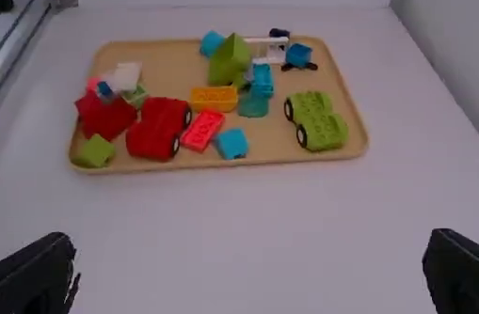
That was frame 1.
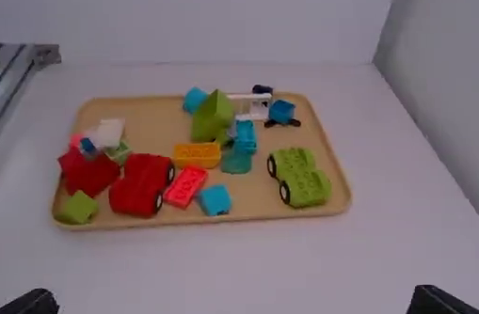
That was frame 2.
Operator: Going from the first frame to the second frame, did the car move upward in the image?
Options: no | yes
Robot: no
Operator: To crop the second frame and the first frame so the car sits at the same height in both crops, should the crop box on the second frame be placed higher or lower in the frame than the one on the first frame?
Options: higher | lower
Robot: lower
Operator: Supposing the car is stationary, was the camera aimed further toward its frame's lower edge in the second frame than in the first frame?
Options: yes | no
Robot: no
